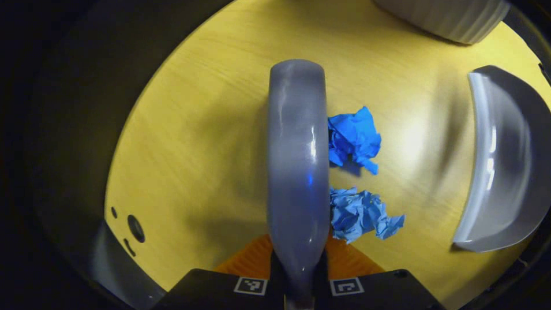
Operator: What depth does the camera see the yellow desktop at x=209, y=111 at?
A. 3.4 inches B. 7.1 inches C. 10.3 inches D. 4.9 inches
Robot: B
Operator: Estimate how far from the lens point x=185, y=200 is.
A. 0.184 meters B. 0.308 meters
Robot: A
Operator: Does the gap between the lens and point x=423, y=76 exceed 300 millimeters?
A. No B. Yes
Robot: A
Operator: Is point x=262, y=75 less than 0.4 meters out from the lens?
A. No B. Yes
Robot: B
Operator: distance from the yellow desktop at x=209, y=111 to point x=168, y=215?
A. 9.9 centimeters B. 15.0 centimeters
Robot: B
